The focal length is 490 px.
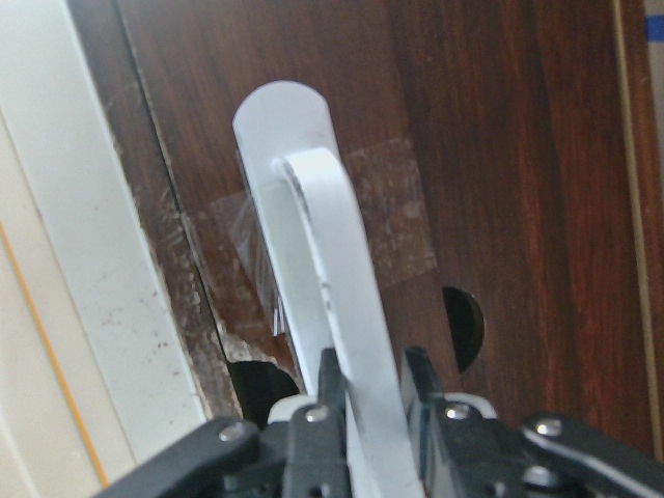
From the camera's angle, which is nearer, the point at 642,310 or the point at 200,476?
the point at 200,476

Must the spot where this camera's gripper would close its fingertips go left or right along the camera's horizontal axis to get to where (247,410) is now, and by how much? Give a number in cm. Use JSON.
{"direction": "left", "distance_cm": 4.4}

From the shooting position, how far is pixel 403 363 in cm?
14.7

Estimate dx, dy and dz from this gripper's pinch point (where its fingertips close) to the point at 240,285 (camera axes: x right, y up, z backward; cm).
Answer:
(-4.5, 2.6, -0.3)

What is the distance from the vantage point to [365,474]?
158mm

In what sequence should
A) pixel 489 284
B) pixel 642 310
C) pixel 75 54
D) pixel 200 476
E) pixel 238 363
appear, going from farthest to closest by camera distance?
pixel 642 310 > pixel 489 284 > pixel 238 363 > pixel 75 54 > pixel 200 476

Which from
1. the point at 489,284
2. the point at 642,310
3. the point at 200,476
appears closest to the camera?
the point at 200,476

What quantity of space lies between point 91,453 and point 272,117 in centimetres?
12.8

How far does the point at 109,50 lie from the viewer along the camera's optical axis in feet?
0.47

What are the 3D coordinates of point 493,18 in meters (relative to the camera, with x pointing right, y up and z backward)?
(0.055, 0.082, -0.174)

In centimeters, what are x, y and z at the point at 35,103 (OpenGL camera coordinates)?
(-9.0, 4.3, -14.3)

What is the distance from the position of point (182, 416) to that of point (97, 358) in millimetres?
35

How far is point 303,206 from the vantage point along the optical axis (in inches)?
5.10

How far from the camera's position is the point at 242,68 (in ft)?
0.50

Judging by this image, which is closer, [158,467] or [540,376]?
[158,467]

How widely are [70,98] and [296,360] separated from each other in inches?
4.29

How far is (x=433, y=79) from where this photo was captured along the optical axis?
6.75 inches

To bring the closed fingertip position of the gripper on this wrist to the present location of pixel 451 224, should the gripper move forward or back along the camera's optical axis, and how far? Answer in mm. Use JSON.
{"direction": "forward", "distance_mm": 24}

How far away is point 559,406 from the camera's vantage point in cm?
21.1

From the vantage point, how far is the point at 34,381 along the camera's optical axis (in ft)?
0.51

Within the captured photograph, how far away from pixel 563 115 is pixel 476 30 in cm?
4.9

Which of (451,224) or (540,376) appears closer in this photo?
(451,224)

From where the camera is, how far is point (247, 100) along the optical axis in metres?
0.15

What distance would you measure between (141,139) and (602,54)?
0.566ft

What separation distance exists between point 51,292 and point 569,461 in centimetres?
15.0

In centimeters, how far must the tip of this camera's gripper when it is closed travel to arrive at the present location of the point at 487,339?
6.0

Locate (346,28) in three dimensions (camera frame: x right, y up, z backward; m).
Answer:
(0.002, 0.072, -0.160)
